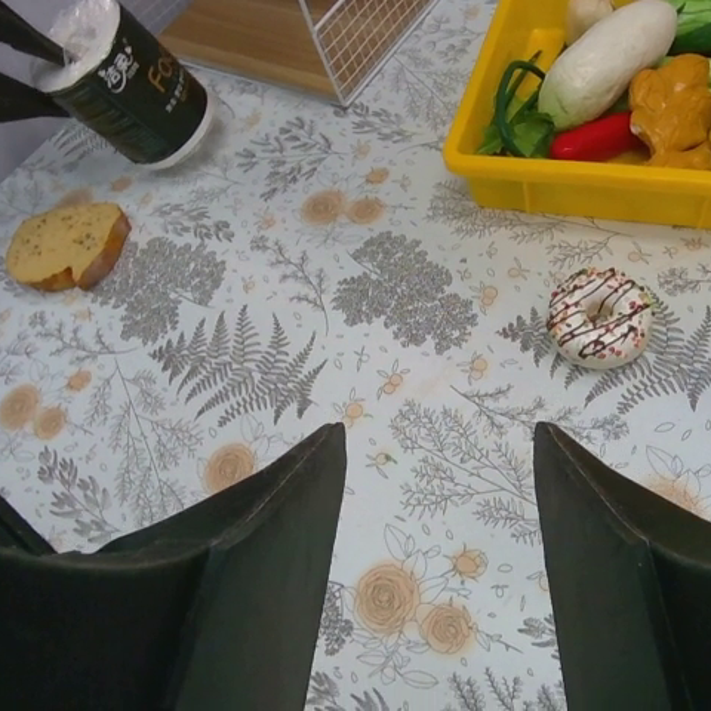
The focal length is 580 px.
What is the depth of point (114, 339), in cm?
48.9
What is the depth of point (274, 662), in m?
0.09
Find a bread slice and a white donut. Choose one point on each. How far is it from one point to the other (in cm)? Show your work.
Bread slice: pixel (65, 248), depth ≈ 51.6 cm
White donut: pixel (599, 325), depth ≈ 37.2 cm
Difference in the image plane ≈ 44.5 cm
Depth difference = 51.6 - 37.2 = 14.4 cm
Total distance = √(difference in the image plane² + depth difference²) = √(44.5² + 14.4²) = 46.8 cm
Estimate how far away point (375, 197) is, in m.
0.50
